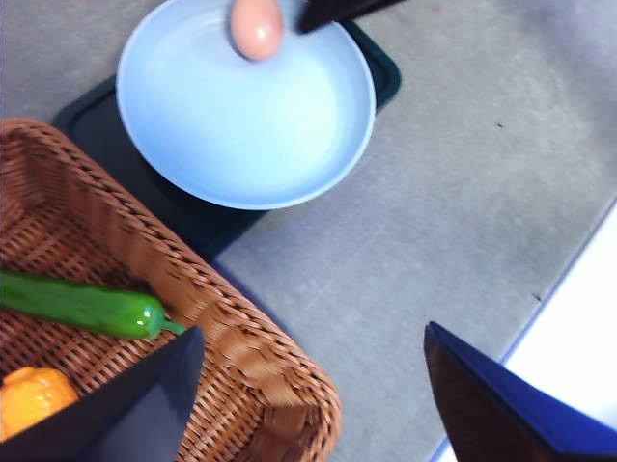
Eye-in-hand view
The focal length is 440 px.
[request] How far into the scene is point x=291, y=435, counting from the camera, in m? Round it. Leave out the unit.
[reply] 0.29
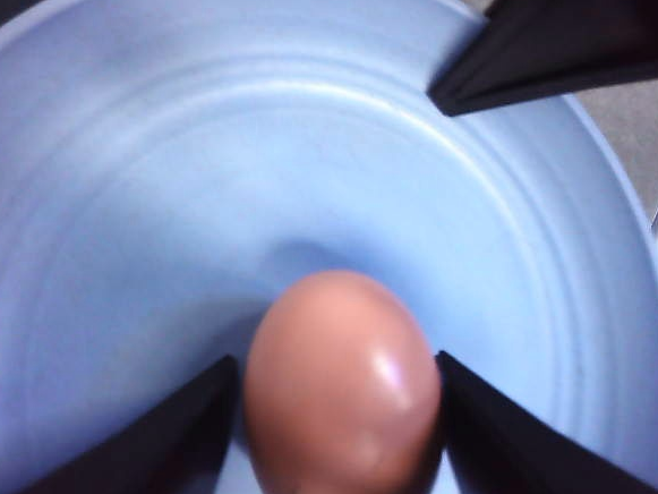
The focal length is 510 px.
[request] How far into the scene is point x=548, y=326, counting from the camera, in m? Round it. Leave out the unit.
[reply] 0.15
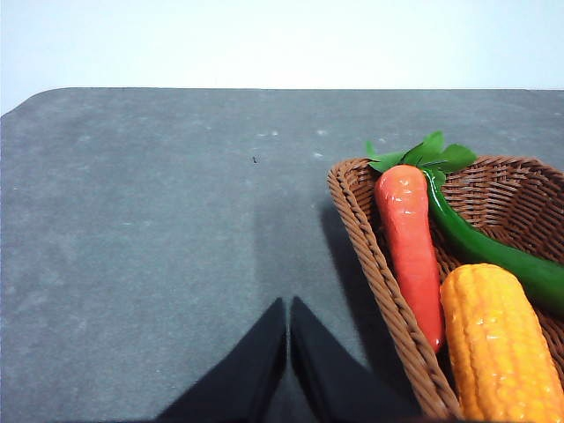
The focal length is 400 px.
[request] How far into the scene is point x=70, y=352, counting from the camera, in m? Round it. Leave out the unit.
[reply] 0.25
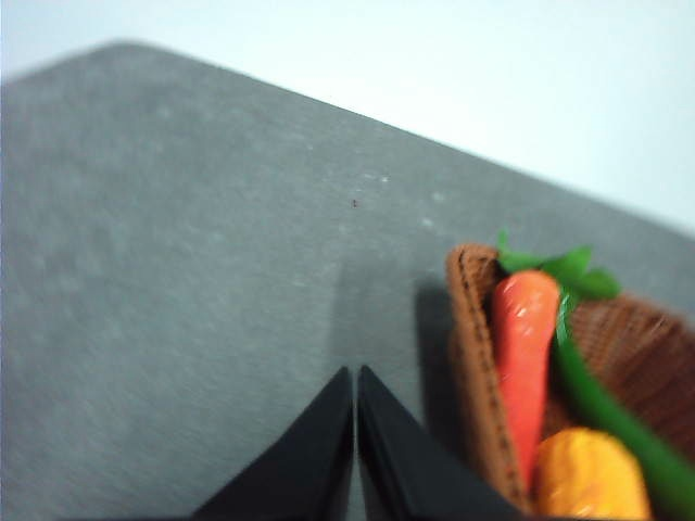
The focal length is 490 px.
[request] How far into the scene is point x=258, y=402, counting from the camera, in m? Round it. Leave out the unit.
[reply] 0.26
